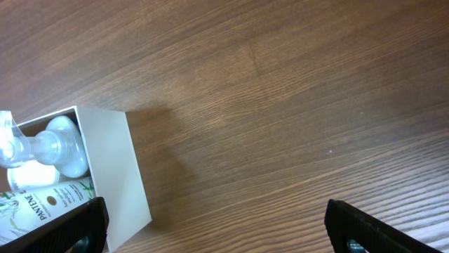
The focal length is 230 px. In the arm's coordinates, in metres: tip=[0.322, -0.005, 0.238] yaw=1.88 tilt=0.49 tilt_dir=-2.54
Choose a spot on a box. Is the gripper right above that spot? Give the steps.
Box: at (102, 123)
Where the gripper would land: (248, 155)
Offset right in the image ≈ -0.200 m
Offset up in the image ≈ 0.047 m
Image right, in the arm's axes = (cos(yaw), sin(yaw)) = (cos(1.88), sin(1.88)) = (-0.304, 0.953)
Image up, in the arm's axes = (-sin(yaw), cos(yaw)) = (-0.953, -0.304)
Move = offset right × image right + offset up × image up = -0.200 × (-0.304, 0.953) + 0.047 × (-0.953, -0.304) = (0.016, -0.205) m
Target = tip + move = (0.322, -0.005) + (0.016, -0.205) = (0.338, -0.210) m
Length of the move = √(0.016² + (-0.205)²) = 0.206 m
Lined up (within 0.02 m)? 0.206 ≥ 0.02, so no
